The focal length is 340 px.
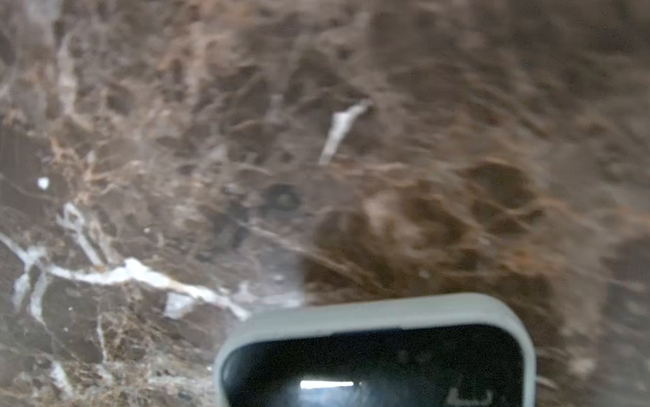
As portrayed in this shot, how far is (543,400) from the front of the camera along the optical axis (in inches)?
3.10

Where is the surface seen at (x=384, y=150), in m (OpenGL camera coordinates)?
(0.015, 0.012, -0.083)

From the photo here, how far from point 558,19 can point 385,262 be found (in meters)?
0.062

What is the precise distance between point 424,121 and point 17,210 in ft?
0.456

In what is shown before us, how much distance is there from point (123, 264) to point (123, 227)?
13mm

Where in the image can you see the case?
(373, 311)

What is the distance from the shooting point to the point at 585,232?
6.8cm

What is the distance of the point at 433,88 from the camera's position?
7.6cm

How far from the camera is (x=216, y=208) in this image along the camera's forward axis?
0.106 m

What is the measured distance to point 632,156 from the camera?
0.204 feet

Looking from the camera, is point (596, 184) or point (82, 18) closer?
point (596, 184)

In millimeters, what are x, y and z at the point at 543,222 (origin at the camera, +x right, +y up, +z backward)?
(50, -4, -71)

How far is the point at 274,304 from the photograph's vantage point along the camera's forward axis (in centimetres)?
10.5

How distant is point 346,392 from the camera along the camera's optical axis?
76 mm

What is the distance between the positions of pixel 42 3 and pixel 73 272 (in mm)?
76

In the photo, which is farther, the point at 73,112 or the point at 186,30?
the point at 73,112

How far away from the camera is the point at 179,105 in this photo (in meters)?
0.103

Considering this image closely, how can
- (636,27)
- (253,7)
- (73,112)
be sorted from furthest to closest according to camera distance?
(73,112)
(253,7)
(636,27)
